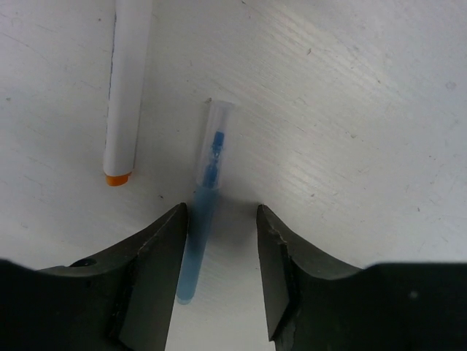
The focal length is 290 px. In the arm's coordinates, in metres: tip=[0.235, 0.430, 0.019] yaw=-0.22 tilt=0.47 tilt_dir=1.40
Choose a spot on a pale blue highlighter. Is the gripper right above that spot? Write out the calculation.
Pale blue highlighter: pixel (209, 166)
Going straight down, the gripper lands at: (221, 211)
Error right in the picture ≈ -0.005 m
Error up in the picture ≈ 0.028 m
Picture right, in the arm's axes = (cos(yaw), sin(yaw)) = (cos(-0.22), sin(-0.22)) = (0.976, -0.218)
Picture up, in the arm's axes = (-sin(yaw), cos(yaw)) = (0.218, 0.976)
Move = error right × picture right + error up × picture up = -0.005 × (0.976, -0.218) + 0.028 × (0.218, 0.976) = (0.001, 0.028) m
Goal = tip + move = (0.235, 0.430) + (0.001, 0.028) = (0.236, 0.458) m
Distance to move = √(0.001² + 0.028²) = 0.028 m
Lined up (within 0.02 m)? 0.028 ≥ 0.02, so no
